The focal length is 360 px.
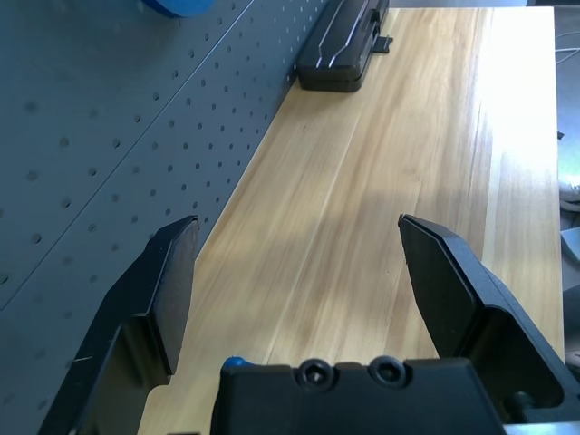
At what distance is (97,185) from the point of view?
0.214m

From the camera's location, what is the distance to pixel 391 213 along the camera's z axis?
336 millimetres

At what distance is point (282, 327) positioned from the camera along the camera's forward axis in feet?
0.957

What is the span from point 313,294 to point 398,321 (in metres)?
0.072

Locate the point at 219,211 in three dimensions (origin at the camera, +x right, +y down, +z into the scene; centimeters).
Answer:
(-6.8, -0.8, 34.6)

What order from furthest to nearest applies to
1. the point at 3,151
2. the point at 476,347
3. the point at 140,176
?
the point at 140,176
the point at 3,151
the point at 476,347

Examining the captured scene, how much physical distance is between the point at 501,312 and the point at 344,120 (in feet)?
1.204

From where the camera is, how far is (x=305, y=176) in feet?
1.230

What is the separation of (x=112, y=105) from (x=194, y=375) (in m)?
0.205

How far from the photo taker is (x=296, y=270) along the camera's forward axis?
31.8cm

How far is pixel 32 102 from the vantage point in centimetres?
17.3

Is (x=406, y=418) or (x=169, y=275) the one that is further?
(x=169, y=275)

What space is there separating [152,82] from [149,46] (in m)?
0.022

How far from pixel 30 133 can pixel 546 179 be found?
40.3cm

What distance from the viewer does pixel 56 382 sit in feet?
0.693

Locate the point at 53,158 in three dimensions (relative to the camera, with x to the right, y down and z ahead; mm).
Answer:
(-125, -33, 187)

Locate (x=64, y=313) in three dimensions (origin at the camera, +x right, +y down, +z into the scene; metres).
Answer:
(-0.132, 0.054, 0.207)

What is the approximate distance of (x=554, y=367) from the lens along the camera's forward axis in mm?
68

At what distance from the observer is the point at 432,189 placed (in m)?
0.344

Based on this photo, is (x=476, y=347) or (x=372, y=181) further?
(x=372, y=181)

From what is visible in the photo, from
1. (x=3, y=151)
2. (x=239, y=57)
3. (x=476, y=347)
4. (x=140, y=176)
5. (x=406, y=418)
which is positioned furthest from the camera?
(x=239, y=57)

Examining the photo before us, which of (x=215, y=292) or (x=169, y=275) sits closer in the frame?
(x=169, y=275)

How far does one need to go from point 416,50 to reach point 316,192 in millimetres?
276
